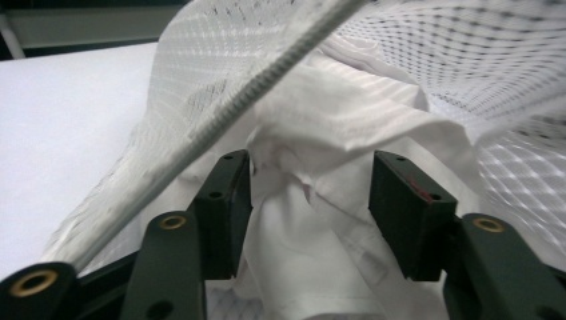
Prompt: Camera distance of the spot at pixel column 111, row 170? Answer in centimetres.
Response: 18.6 centimetres

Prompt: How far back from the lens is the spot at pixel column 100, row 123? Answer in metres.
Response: 0.227 metres

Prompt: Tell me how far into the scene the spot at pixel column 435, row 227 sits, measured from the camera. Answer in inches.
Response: 2.8 inches

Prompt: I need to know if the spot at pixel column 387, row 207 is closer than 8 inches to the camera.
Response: yes

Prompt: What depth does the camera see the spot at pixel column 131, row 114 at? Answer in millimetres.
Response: 239 millimetres

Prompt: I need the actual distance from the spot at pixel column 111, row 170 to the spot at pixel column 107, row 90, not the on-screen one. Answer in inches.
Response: 4.6 inches

